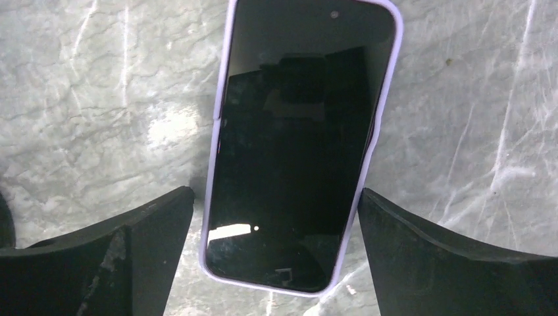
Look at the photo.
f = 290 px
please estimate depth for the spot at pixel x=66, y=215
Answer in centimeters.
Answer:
15.7 centimeters
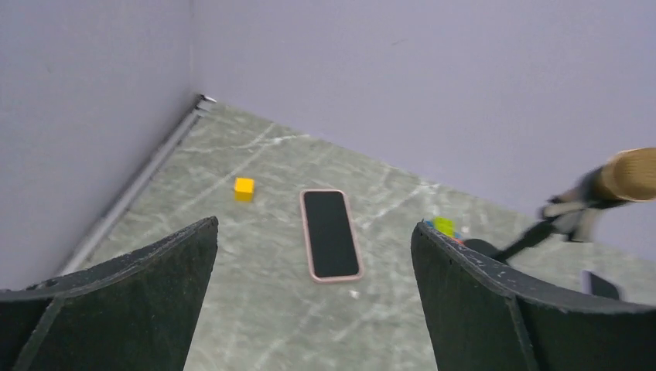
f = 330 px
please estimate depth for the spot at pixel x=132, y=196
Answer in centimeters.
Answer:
46.0 centimeters
